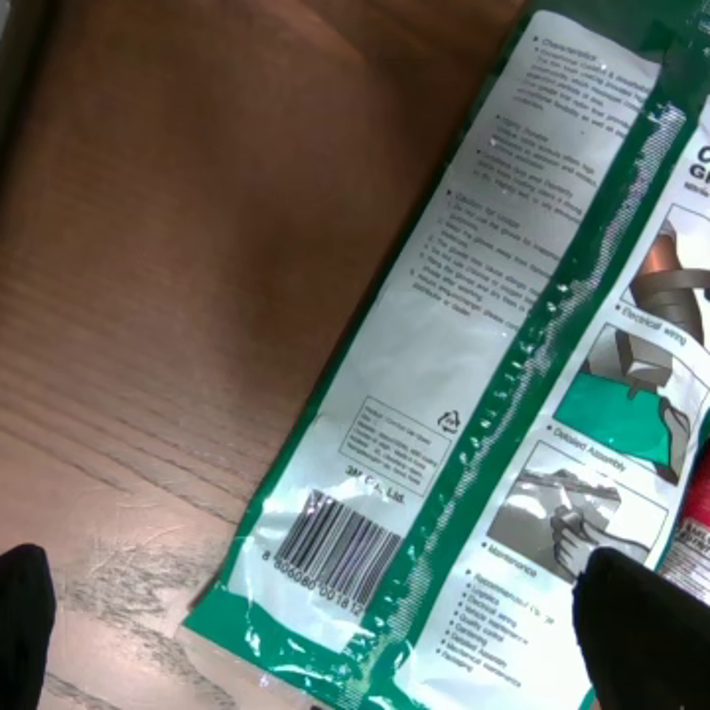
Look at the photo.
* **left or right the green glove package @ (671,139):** right
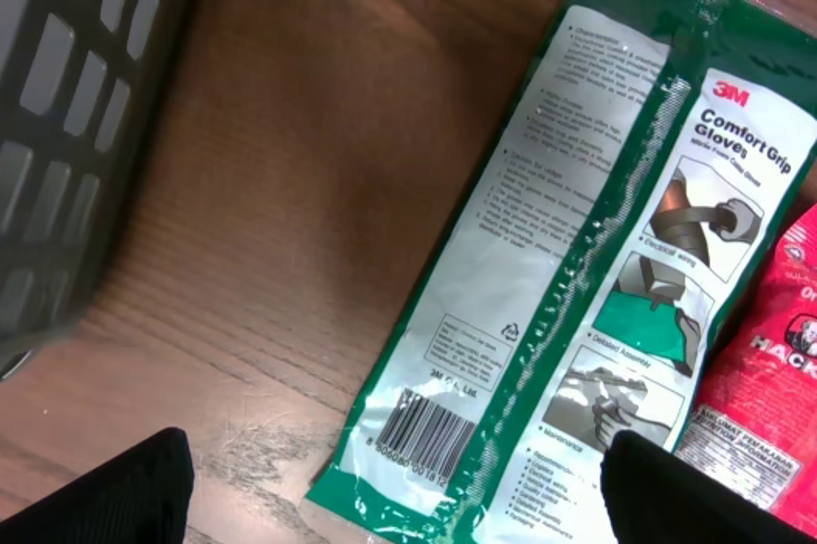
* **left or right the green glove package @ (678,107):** right
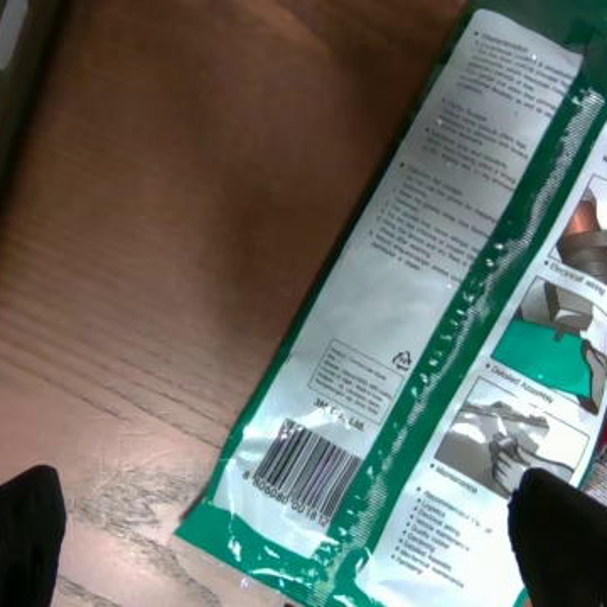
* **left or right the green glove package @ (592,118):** right
